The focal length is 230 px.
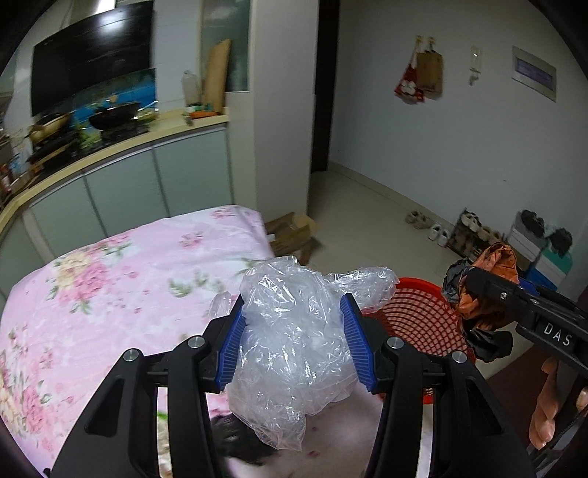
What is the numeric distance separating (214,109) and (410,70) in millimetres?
1474

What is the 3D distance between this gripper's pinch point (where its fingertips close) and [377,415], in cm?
16.1

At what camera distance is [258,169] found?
0.938m

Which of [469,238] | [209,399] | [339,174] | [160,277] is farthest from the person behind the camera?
[339,174]

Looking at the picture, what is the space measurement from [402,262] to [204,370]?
1.447 meters

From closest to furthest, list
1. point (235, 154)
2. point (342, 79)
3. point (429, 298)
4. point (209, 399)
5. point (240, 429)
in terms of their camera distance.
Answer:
point (240, 429), point (209, 399), point (429, 298), point (235, 154), point (342, 79)

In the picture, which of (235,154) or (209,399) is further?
(235,154)

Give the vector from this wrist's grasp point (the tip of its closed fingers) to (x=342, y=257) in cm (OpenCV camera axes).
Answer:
(29.5, 4.2, 120.9)

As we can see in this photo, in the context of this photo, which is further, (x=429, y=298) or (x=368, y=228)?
(x=368, y=228)

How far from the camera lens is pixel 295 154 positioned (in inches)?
39.66

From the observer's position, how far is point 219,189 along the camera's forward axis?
3.804 ft

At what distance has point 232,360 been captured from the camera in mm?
78

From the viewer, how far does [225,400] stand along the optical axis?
179 millimetres

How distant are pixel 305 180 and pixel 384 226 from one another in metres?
0.798

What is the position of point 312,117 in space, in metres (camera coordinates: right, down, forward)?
(0.090, -0.590, 0.936)

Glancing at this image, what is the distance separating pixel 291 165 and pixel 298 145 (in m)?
0.106

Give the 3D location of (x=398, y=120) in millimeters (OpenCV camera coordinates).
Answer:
(892, -1047, 1557)

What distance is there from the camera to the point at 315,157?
2.246 meters

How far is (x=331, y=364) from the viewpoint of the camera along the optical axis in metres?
0.102

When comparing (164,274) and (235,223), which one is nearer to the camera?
(164,274)

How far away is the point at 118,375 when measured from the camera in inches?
1.89

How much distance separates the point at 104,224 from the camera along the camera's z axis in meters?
0.807

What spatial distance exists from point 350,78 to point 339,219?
139.1 cm

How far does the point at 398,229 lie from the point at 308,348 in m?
1.690

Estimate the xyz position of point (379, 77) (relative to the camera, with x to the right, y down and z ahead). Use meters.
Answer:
(0.745, -1.445, 1.459)

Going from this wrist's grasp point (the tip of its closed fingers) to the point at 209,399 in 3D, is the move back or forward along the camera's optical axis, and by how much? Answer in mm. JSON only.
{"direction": "forward", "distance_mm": 47}

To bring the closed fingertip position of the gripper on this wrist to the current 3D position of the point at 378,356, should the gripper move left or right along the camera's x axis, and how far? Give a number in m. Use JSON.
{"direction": "right", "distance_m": 0.030}
